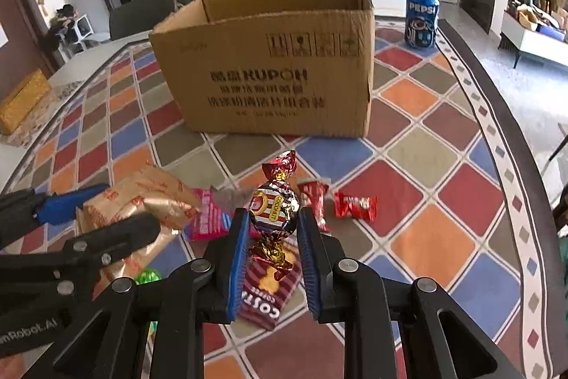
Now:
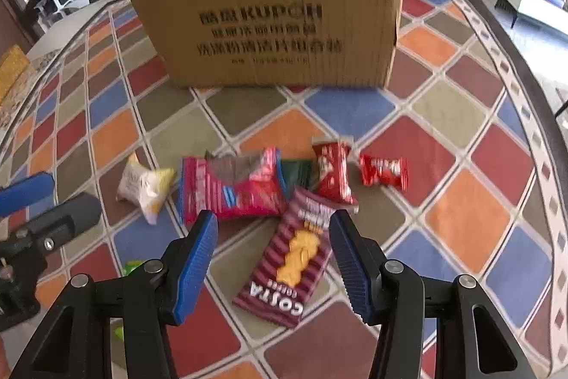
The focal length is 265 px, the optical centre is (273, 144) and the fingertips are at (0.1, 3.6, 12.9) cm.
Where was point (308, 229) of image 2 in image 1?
[286, 248]
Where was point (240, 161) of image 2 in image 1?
[238, 193]
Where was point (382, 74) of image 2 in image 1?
[361, 126]
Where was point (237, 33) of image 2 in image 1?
[241, 90]
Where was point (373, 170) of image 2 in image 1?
[344, 205]
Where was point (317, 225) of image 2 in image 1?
[294, 245]
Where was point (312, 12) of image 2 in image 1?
[300, 75]
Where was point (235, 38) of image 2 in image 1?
[239, 94]
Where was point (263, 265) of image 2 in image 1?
[248, 274]
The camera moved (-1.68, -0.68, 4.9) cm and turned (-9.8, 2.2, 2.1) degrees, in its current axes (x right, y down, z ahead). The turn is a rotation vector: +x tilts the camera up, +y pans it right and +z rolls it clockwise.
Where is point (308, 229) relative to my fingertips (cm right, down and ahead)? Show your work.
Match in image 1: (286, 248)
Lens distortion: too large to triangulate
Estimated depth ≈ 16.3 cm
Right of the camera ≈ 2.3 cm
Down from the camera ≈ 5.5 cm
From the fingertips = (right, down, depth) - fingertips = (2.3, 5.5, 16.3) - (0.1, 3.6, 12.9) = (2.2, 1.9, 3.4) cm
Between the fingers? no
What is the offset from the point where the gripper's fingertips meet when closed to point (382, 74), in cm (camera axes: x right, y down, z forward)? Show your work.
Match in image 1: (361, 126)
Lens distortion: too large to triangulate
Estimated depth ≈ 21.8 cm
Right of the camera ≈ 9.8 cm
Down from the camera ≈ -6.2 cm
From the fingertips = (right, down, depth) - fingertips = (9.8, -6.2, 21.8) - (0.1, 3.6, 12.9) = (9.7, -9.8, 8.9) cm
Between the fingers? no
